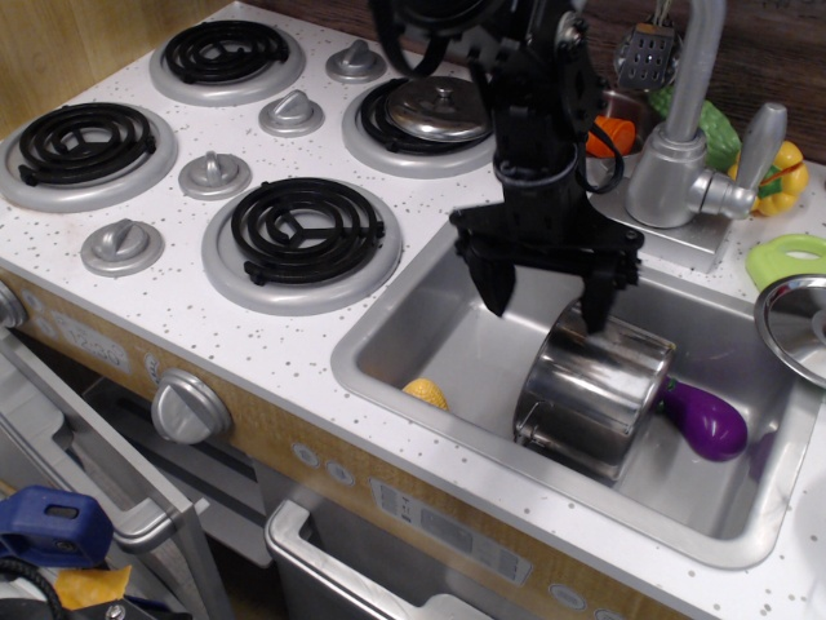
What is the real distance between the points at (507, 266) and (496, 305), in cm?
2.4
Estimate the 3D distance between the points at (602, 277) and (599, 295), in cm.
1.3
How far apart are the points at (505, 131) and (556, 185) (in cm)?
3.5
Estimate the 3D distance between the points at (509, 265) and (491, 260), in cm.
3.4
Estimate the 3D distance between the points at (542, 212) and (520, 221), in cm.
1.5
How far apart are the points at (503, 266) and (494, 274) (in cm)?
1.5
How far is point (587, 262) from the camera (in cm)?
41.0
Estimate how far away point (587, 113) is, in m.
0.356
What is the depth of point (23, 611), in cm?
26.4
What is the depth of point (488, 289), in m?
0.445
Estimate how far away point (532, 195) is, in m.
0.379
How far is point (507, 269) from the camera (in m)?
0.457
